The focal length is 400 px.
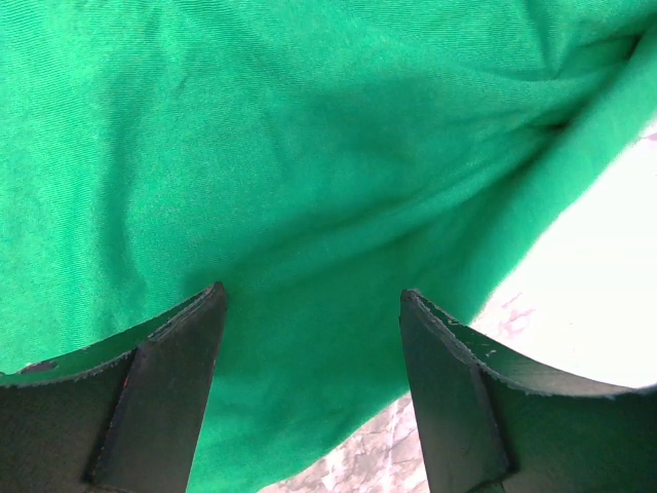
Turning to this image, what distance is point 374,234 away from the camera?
0.518ft

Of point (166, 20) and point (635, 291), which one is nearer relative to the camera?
point (166, 20)

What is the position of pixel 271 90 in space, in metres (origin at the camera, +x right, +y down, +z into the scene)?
(-0.019, -0.055, 0.141)

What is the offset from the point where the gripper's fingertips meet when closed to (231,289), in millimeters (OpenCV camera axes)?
(-30, -3, 2)

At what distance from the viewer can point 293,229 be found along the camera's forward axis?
150 mm

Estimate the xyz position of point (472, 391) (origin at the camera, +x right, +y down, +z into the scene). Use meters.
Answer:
(0.028, 0.027, 0.075)

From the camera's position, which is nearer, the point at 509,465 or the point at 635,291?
the point at 509,465

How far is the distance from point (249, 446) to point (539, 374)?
0.418 feet

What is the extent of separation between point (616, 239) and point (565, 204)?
0.197ft

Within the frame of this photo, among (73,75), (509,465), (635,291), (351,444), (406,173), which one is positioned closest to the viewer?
(509,465)

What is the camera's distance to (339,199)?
151 millimetres

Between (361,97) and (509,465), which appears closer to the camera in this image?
(509,465)

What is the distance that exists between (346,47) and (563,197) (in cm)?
10.6

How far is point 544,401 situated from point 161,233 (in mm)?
125

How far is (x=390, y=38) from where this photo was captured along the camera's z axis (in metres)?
0.15

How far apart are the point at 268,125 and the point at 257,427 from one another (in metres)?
0.12

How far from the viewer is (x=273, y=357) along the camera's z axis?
161 millimetres

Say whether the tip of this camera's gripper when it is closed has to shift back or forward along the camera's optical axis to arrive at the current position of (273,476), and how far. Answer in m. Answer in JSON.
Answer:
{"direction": "forward", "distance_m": 0.019}

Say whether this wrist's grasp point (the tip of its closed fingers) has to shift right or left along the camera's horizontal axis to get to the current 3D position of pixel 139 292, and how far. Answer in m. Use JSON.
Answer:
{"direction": "left", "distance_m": 0.061}

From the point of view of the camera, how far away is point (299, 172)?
0.481 feet

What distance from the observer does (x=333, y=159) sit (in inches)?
5.86

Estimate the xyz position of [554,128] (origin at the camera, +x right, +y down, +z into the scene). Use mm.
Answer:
(96, -51, 168)

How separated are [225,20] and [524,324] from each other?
0.18m

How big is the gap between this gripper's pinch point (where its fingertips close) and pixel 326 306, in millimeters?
15

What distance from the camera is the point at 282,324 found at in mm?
159

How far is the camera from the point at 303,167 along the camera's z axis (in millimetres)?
147

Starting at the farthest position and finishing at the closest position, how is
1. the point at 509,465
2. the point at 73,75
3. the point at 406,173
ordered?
the point at 406,173 > the point at 73,75 > the point at 509,465
